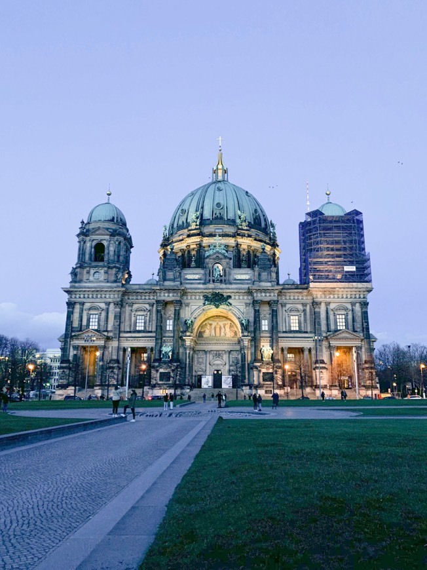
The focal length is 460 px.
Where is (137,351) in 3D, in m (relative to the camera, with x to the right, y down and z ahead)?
(-12.93, 11.26, 77.38)

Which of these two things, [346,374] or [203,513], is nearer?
[203,513]

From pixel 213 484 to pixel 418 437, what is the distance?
364 inches

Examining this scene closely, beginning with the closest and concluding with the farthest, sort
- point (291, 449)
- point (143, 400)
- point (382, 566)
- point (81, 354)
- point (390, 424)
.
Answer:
point (382, 566) < point (291, 449) < point (390, 424) < point (143, 400) < point (81, 354)

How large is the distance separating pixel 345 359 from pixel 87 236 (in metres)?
47.7

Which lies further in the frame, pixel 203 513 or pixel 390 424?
pixel 390 424

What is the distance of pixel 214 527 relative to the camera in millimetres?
5098

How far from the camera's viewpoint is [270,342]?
233ft

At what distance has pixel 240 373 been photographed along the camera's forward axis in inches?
2827

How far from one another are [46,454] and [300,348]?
6516cm

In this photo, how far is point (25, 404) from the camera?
150 feet

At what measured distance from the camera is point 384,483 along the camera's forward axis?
23.4ft

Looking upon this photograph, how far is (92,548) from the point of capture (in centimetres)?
479

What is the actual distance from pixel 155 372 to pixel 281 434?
2177 inches

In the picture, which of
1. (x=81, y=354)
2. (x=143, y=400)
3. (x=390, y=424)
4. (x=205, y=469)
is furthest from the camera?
(x=81, y=354)

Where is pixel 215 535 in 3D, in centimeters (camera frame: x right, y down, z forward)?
(2, 265, 482)

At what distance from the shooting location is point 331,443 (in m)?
12.6

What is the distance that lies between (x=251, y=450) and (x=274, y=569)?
25.7ft

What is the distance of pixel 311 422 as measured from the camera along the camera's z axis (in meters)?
22.1

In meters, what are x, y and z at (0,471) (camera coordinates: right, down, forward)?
(-4.71, 4.13, 10.12)

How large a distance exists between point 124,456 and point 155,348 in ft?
195

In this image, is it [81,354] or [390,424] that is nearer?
[390,424]

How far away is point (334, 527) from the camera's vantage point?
4.91 m
